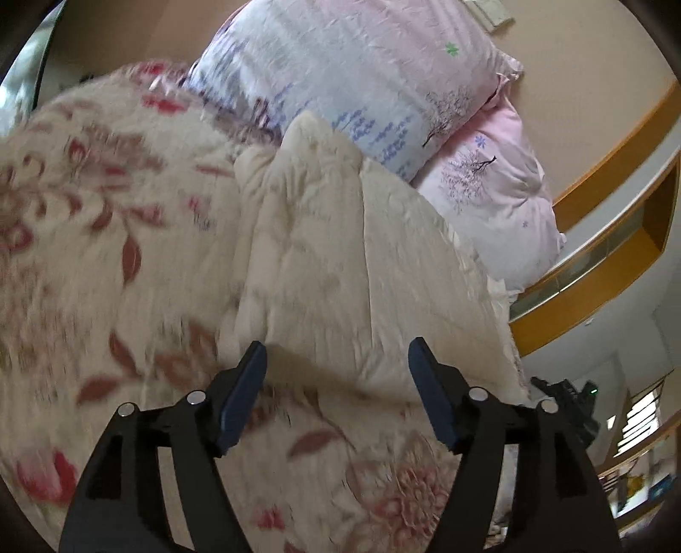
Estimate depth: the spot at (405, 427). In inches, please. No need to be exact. 8 in
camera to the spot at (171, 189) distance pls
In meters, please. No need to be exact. 0.17 m
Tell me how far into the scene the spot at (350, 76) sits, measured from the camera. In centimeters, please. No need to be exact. 26 cm
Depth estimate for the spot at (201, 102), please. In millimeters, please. 250 mm
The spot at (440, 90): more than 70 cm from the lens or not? no
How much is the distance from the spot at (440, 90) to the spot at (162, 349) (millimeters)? 425 mm
